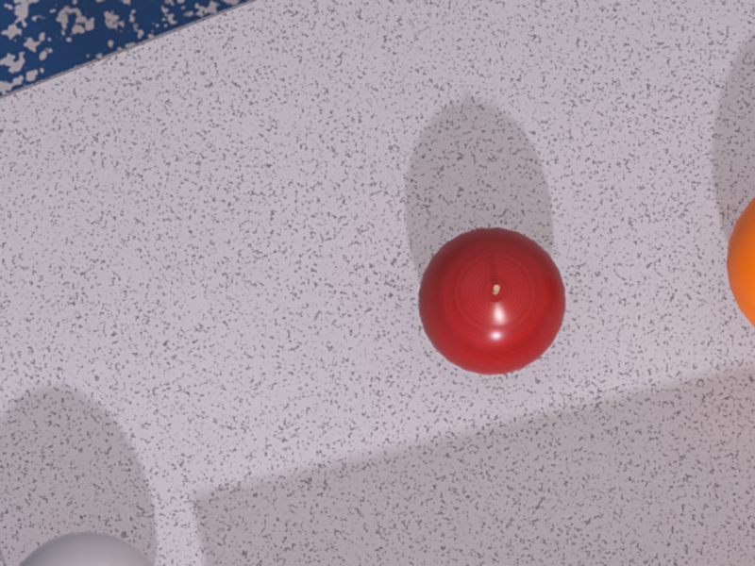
- true distance point (425,325) to point (750,52) (inches): 7.6
- real distance point (613,445) to point (165,97) (inches): 9.7
- 3D distance between point (333,341) and point (30,486) (inches): 5.6
- point (659,278) depth value (inches): 36.1
- camera range to point (613,445) (inches): 35.7
- camera-to-point (333,341) distance (inches): 36.0
